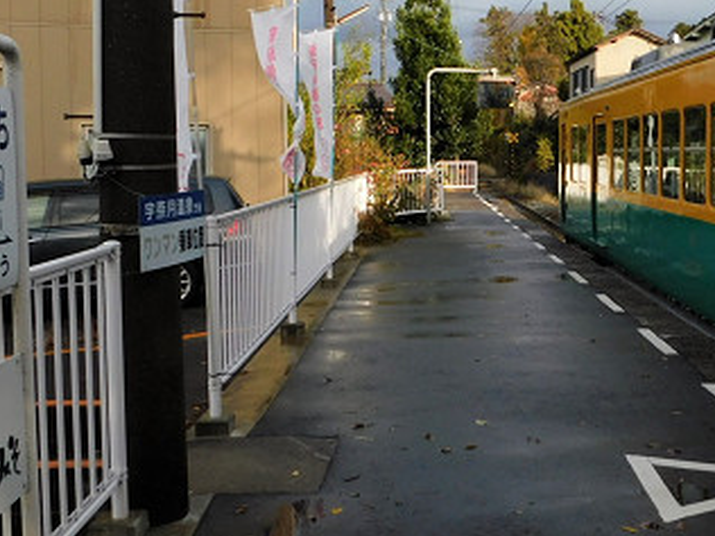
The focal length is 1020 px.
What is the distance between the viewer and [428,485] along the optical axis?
219 inches

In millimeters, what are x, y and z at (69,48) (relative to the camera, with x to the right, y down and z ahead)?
(-4498, -3473, 16550)

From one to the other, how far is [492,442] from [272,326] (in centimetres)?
356

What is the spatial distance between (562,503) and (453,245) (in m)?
14.9

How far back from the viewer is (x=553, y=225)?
2557 cm

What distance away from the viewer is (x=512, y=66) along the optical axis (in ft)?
206

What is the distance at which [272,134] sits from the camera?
17.5 meters

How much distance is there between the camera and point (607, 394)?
739cm

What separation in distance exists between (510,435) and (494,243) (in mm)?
13994

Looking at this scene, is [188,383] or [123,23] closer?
[123,23]

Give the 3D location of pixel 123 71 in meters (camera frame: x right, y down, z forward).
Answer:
(-1.05, -0.90, 4.73)

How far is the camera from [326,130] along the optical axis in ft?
41.1

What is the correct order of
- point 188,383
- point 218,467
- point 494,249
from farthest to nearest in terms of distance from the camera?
point 494,249, point 188,383, point 218,467

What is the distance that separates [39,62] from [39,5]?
903 millimetres

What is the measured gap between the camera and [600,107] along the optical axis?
15.4 meters

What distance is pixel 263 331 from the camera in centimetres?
898

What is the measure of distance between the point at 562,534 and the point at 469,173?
40.7 meters

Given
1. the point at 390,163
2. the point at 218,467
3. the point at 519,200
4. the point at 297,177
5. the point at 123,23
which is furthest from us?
the point at 519,200

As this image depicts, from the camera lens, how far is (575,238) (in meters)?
18.9

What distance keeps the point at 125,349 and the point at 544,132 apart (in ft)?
135

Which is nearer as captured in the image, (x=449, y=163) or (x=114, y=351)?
(x=114, y=351)

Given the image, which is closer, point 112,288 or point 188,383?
point 112,288

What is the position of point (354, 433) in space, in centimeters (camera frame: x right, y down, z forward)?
(-1, 106, 665)
